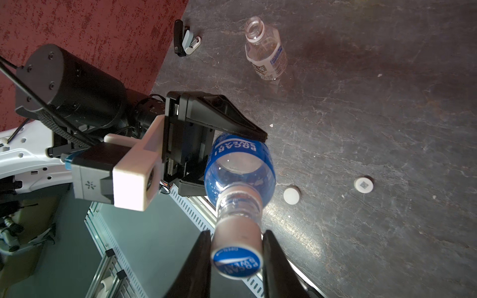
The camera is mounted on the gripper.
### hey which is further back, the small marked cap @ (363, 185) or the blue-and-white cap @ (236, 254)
the small marked cap

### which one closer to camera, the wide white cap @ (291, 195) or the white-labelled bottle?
the white-labelled bottle

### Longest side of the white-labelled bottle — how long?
0.116 m

